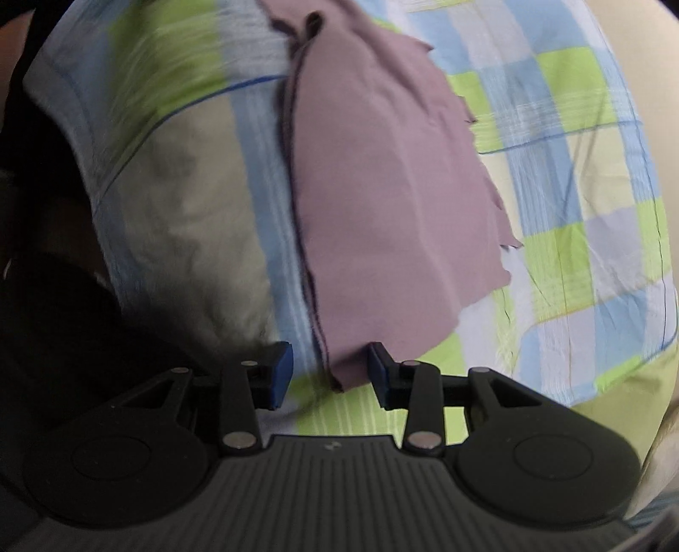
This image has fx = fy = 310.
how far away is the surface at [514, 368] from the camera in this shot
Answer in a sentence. The depth of the surface at [514, 368] is 38 centimetres.
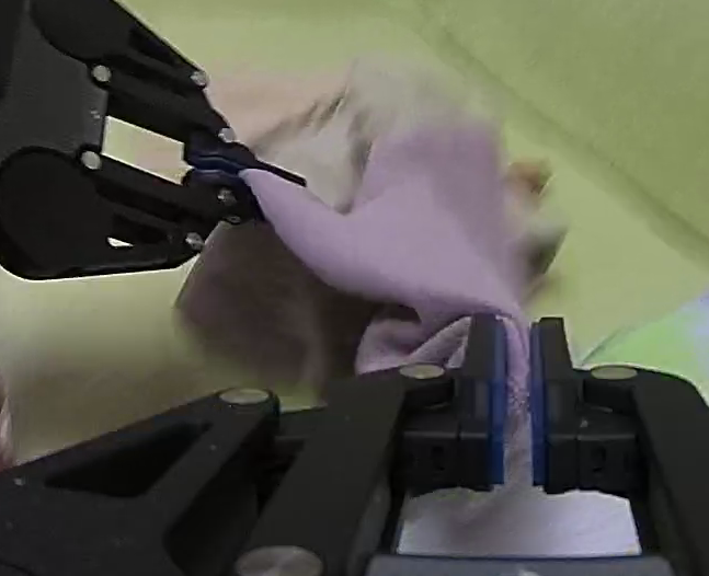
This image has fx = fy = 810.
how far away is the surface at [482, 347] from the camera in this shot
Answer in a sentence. The depth of the surface at [482, 347] is 12 centimetres.
